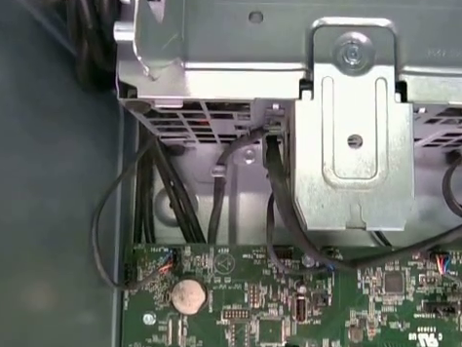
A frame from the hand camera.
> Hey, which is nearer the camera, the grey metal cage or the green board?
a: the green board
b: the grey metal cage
b
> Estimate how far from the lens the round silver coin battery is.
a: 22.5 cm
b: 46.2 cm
a
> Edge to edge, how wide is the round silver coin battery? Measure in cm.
2.0 cm.
